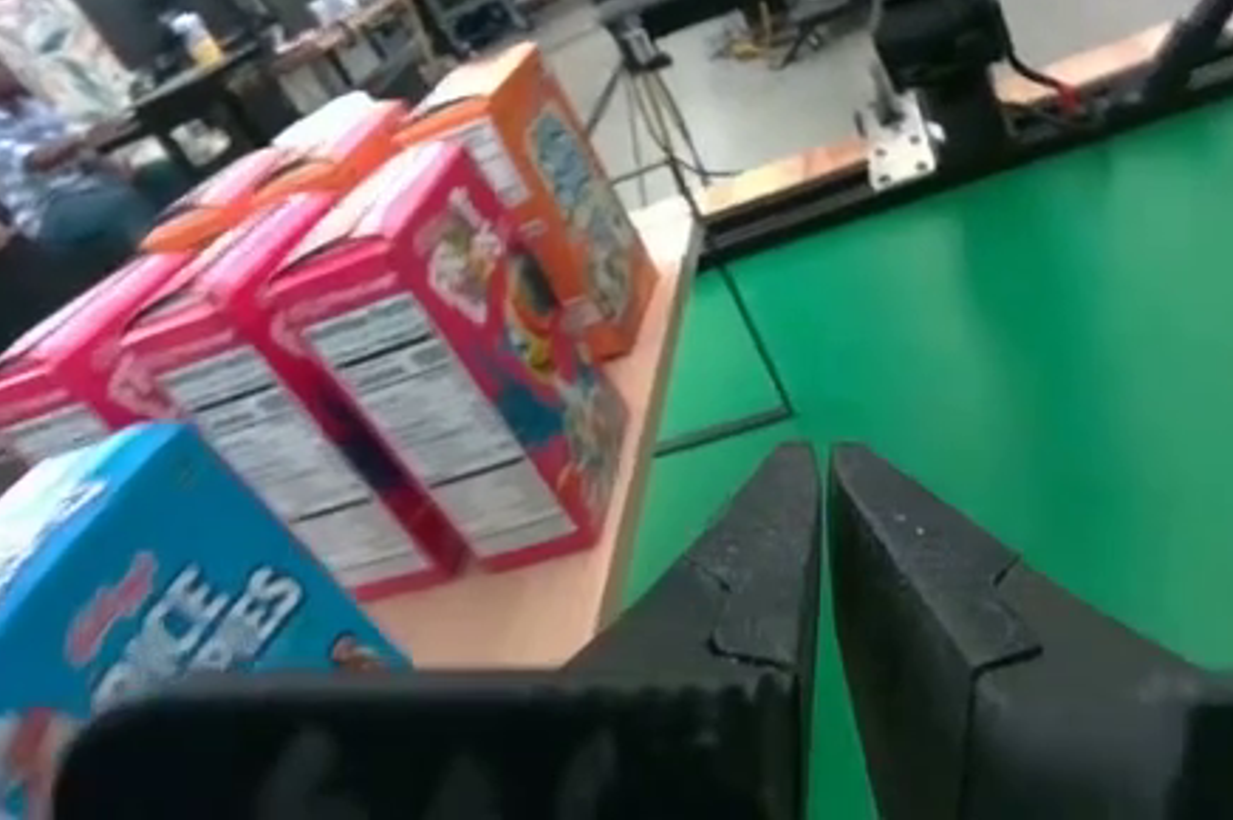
How wide should I open the fingers to get around the red cereal box located at <411, 292>? In cm, please. Return JSON. Answer: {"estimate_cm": 7.2}
Can u tell how long the red cereal box located at <411, 292> is
In cm, please. Return JSON. Answer: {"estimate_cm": 12.5}
What's the distance to the blue carton located at <128, 578> from the camera position? In cm, please. Return JSON. Answer: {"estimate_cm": 16.6}
